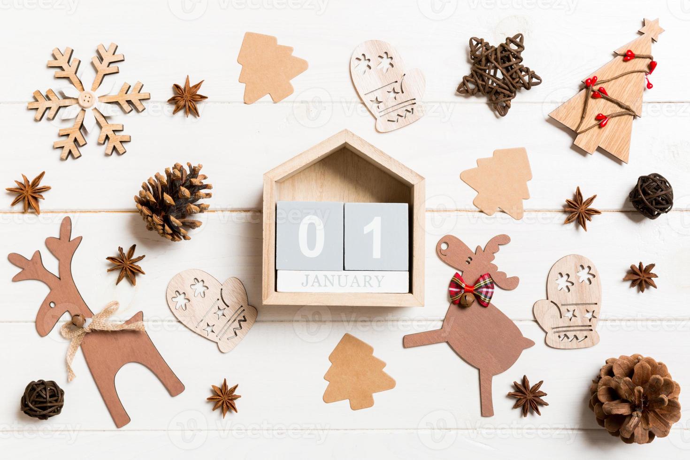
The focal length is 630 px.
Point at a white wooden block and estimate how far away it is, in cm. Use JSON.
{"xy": [342, 282], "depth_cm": 45.8}
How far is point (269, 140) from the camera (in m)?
0.502
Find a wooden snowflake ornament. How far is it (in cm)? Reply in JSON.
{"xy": [88, 101], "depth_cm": 49.9}
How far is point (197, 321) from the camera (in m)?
0.496
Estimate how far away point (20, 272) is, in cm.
49.8
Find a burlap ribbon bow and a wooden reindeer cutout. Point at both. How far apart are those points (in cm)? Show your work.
Burlap ribbon bow: at (95, 325), depth ≈ 49.0 cm
Wooden reindeer cutout: at (95, 341), depth ≈ 49.5 cm
Gap across the image ≈ 1.4 cm
Depth gap = 49.5 - 49.0 = 0.5 cm
Distance = sqrt(gap across the image^2 + depth gap^2) = sqrt(1.4^2 + 0.5^2) = 1.5 cm
